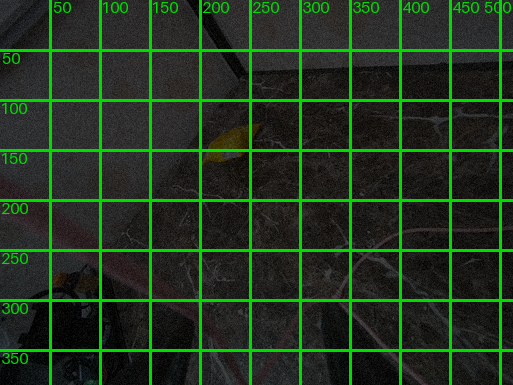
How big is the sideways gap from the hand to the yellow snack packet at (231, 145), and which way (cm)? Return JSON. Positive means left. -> {"left_cm": 5.5}
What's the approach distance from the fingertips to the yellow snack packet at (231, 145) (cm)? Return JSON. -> {"result_cm": 40.3}
